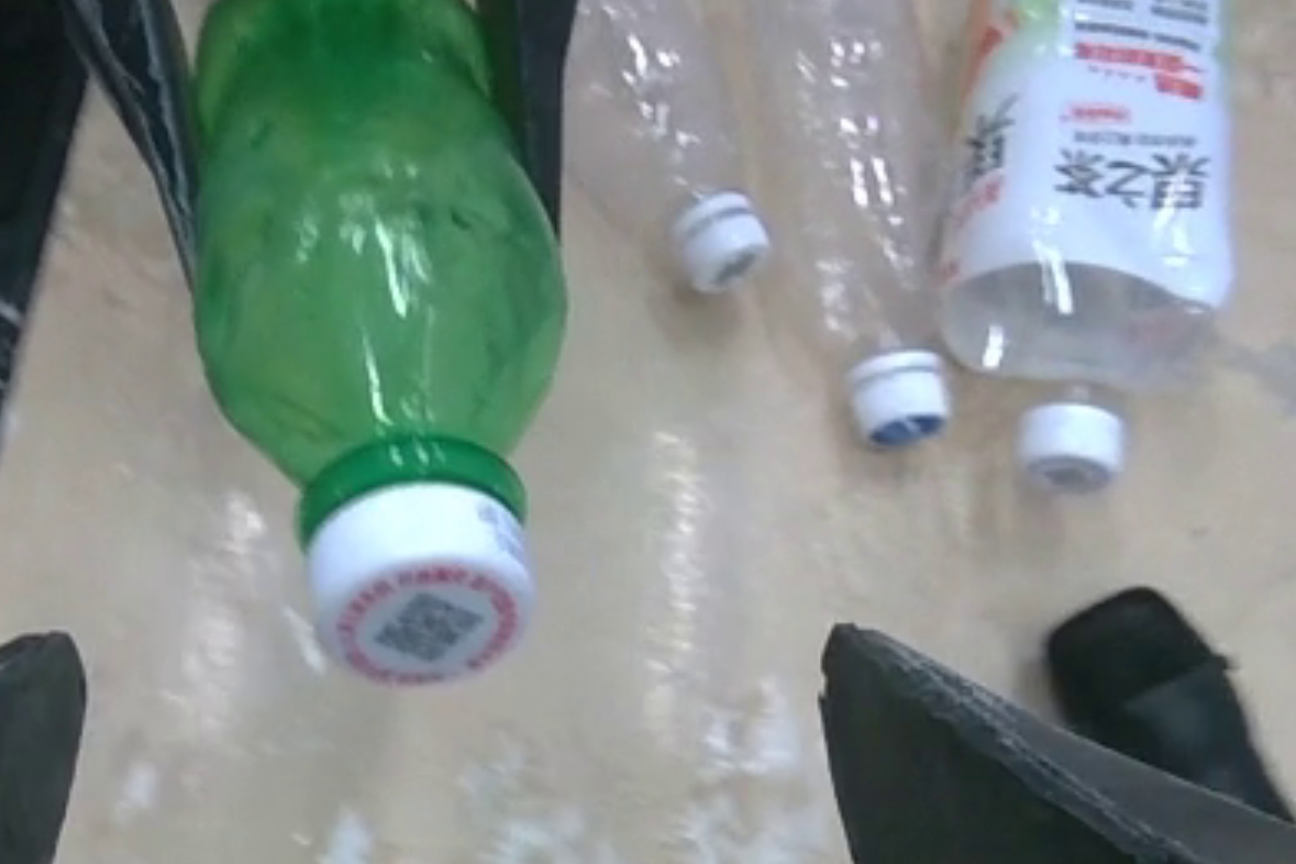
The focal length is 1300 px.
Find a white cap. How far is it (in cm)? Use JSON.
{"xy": [420, 582], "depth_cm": 16.3}
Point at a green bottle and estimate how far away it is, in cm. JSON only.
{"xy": [377, 252], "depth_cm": 18.9}
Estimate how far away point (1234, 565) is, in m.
0.430
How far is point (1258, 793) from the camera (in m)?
0.363
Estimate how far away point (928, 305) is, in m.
0.435
